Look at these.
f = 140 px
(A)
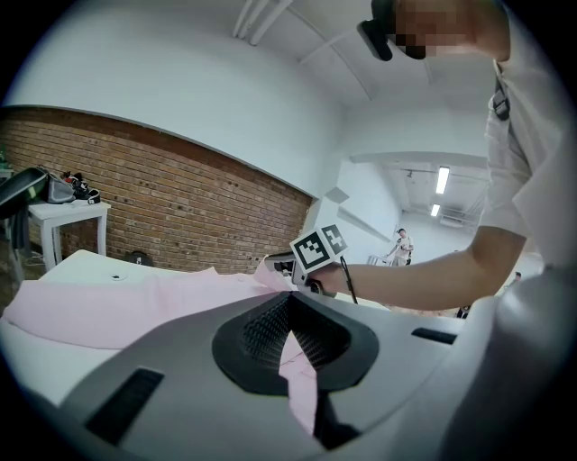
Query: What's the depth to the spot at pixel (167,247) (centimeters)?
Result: 101 cm
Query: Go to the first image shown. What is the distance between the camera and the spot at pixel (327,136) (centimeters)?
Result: 166 cm
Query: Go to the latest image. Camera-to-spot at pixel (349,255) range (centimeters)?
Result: 310 cm
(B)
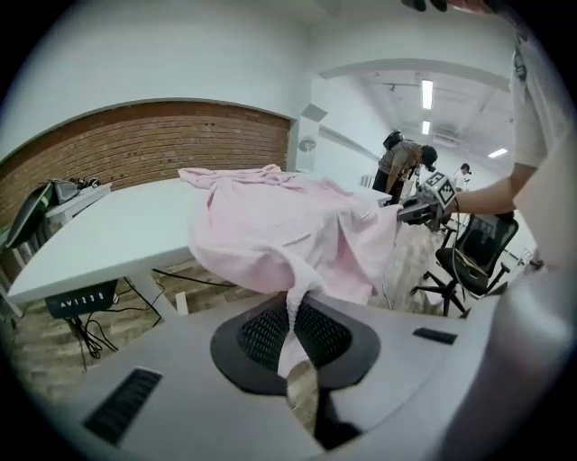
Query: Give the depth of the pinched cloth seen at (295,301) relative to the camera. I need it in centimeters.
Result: 9 cm
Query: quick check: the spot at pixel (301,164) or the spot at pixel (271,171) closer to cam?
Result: the spot at pixel (271,171)
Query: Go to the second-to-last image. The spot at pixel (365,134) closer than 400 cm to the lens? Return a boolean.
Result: true
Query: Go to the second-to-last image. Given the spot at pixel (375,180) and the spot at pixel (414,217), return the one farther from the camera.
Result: the spot at pixel (414,217)
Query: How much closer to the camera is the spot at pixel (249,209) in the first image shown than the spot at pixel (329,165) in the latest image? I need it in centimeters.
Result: 123 cm
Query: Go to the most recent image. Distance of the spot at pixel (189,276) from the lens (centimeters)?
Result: 95 cm
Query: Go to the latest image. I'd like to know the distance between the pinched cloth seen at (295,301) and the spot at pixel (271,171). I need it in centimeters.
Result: 70 cm
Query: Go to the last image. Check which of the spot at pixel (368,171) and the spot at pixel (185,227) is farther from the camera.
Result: the spot at pixel (368,171)
